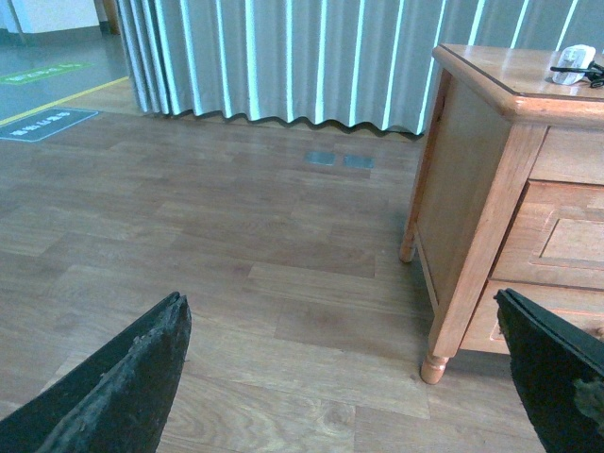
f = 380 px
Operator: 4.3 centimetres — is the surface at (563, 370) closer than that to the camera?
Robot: no
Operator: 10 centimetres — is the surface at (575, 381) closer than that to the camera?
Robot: yes
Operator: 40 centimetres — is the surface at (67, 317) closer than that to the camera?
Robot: no
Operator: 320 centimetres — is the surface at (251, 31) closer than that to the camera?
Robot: yes
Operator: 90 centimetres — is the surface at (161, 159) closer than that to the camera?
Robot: no
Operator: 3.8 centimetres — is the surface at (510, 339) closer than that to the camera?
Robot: no
